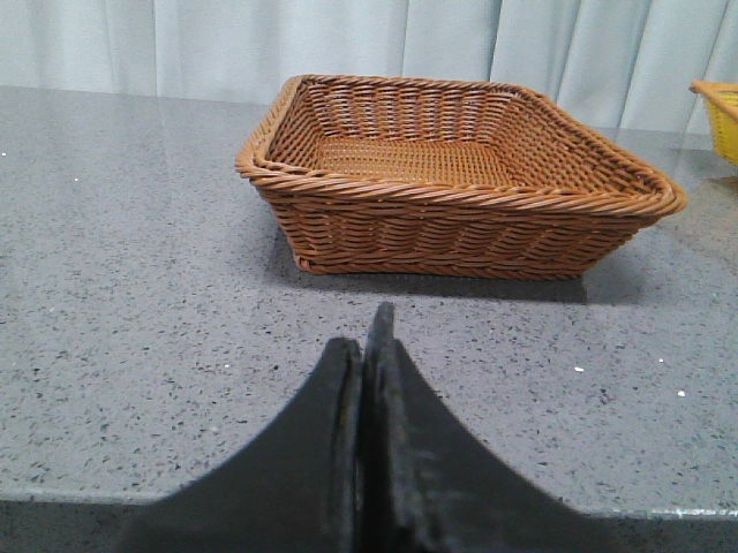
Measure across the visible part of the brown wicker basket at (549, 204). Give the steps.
True span ≈ 23.3 cm
Edges: (240, 171), (675, 184)
Span in the image = √((675 − 240)² + (184 − 171)²) = 435 px
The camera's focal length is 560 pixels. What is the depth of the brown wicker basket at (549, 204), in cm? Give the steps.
Distance from the camera = focal length × true span / span in the image = 560 × 23.3 / 435 = 30.0 cm
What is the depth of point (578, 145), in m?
0.419
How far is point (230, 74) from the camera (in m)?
0.739
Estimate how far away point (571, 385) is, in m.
0.251
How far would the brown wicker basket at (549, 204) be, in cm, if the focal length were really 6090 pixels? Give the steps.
Distance from the camera = focal length × true span / span in the image = 6090 × 23.3 / 435 = 326.2 cm
